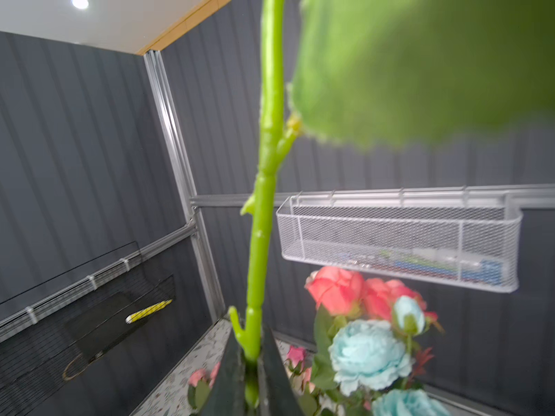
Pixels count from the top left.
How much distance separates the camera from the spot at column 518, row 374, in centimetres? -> 53.8
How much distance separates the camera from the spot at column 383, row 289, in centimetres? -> 30.6
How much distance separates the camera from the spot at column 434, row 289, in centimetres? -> 56.1
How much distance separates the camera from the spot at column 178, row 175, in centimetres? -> 79.8
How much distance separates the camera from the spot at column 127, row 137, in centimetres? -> 65.6
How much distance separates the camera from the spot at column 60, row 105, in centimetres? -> 51.5
